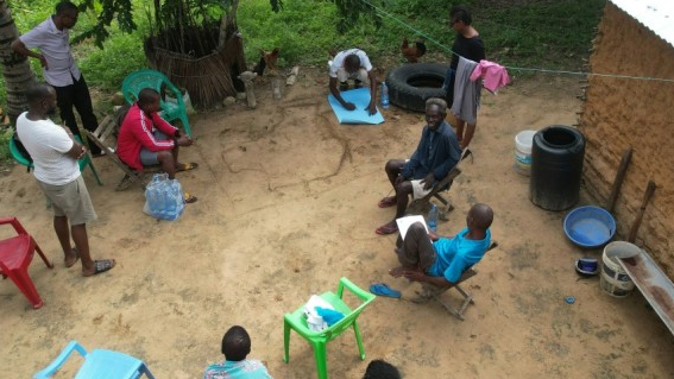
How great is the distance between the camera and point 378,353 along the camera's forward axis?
4.81 m

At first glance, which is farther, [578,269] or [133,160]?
[133,160]

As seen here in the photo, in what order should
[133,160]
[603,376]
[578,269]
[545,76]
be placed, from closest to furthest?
[603,376] < [578,269] < [133,160] < [545,76]

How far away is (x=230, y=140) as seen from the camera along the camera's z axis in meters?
7.54

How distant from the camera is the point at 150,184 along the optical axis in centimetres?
630

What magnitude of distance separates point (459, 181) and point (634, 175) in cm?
183

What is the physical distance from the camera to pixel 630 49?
532 cm

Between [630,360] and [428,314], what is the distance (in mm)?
1619

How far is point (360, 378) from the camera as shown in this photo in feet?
15.2

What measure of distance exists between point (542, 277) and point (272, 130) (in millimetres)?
3864

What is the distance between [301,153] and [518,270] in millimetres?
2981

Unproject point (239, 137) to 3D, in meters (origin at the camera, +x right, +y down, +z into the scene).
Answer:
(-1.22, -0.66, 7.59)

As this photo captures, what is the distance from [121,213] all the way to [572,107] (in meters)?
5.68

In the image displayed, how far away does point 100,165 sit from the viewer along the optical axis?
7.21 m

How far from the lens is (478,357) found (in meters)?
4.73

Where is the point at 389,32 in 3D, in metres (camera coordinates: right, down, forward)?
(0.85, -2.54, 9.66)

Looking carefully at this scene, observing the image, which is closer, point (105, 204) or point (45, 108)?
point (45, 108)

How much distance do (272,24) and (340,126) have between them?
3.42 m

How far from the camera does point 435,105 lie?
549 cm

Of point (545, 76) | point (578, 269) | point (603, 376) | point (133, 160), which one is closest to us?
point (603, 376)

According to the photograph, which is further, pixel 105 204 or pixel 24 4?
pixel 24 4

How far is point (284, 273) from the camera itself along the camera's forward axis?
558 cm

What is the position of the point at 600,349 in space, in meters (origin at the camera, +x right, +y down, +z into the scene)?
(2.12, 1.28, 4.75)
